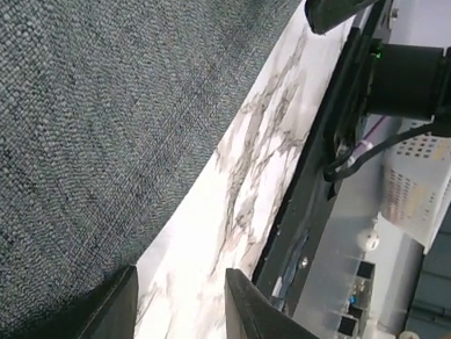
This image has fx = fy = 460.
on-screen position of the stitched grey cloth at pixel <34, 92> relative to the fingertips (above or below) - Above.
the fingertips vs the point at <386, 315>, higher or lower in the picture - Higher.
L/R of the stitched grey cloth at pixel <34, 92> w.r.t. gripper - Left.
